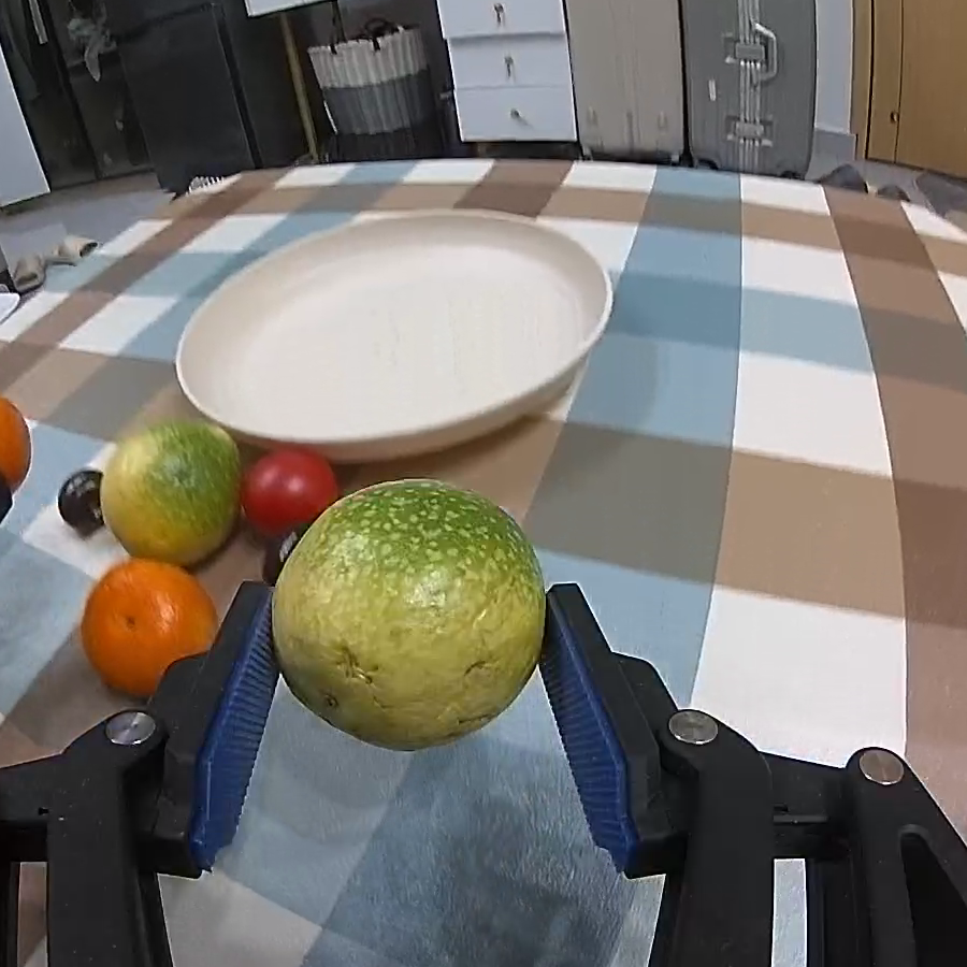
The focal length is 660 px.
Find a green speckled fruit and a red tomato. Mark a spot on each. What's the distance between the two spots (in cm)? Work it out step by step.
Green speckled fruit: at (407, 612), depth ≈ 9.6 cm
Red tomato: at (287, 490), depth ≈ 20.9 cm
Gap in the image plane ≈ 4.0 cm
Depth gap = 20.9 - 9.6 = 11.3 cm
Straight-line distance = √(gap in the image plane² + depth gap²) = √(4.0² + 11.3²) = 12.0 cm
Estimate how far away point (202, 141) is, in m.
2.094
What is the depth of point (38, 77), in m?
2.228
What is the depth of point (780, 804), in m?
0.065
